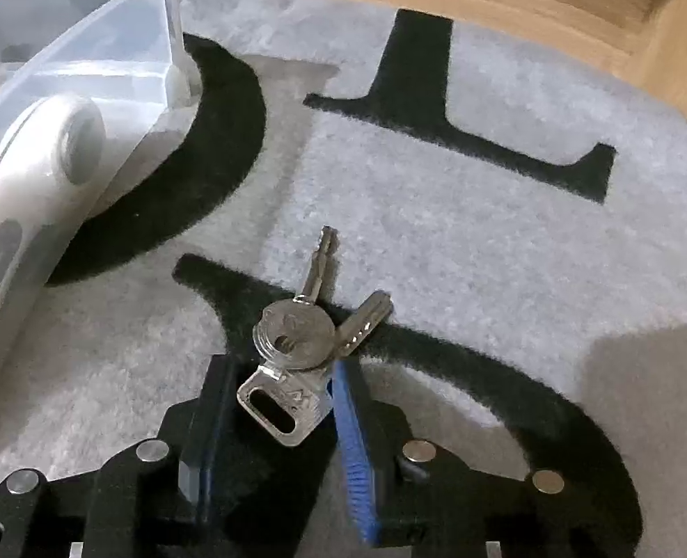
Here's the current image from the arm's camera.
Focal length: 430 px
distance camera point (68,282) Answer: approximately 0.137 m
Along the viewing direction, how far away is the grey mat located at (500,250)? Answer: approximately 0.167 m
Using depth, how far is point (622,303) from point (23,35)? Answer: approximately 0.342 m
